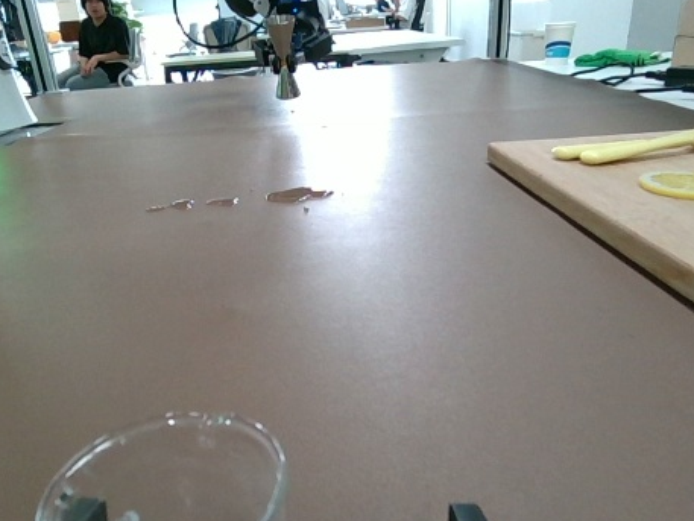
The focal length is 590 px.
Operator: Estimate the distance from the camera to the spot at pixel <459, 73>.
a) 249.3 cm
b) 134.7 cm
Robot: b
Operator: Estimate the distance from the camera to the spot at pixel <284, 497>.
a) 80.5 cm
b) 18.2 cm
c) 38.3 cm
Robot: b
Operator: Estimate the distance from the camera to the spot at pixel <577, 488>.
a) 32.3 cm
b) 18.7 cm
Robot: b
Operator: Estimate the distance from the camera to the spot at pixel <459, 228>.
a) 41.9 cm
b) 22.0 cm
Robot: a
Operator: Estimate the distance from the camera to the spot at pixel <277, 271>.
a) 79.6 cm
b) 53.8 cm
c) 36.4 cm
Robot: c
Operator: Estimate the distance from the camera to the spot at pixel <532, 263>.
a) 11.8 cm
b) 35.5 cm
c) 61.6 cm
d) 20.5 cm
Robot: b
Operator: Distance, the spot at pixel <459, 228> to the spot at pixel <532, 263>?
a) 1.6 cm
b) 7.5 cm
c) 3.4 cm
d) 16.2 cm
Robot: b
